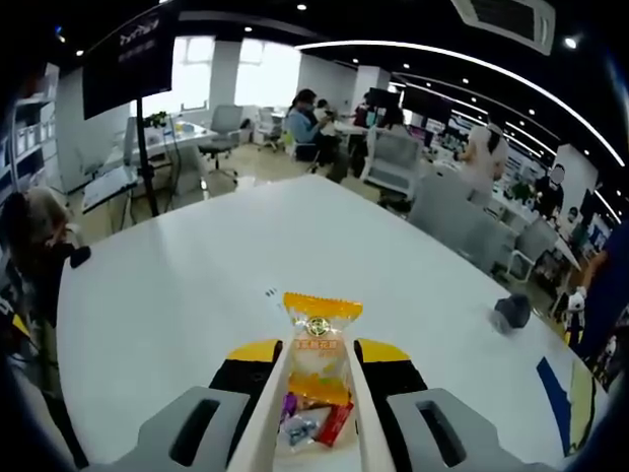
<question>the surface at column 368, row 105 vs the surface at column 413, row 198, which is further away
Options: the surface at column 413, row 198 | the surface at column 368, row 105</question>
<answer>the surface at column 368, row 105</answer>
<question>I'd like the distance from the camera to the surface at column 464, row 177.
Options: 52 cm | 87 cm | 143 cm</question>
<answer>143 cm</answer>
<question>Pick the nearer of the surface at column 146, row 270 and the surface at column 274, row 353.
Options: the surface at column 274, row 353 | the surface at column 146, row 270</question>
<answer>the surface at column 274, row 353</answer>
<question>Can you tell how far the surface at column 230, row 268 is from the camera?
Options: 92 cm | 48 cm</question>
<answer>48 cm</answer>
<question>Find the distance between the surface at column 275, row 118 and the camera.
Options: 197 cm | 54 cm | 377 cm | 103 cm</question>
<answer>377 cm</answer>
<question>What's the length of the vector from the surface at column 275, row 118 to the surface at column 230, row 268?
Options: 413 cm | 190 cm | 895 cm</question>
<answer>413 cm</answer>
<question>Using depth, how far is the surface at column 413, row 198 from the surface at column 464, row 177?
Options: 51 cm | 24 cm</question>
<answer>51 cm</answer>
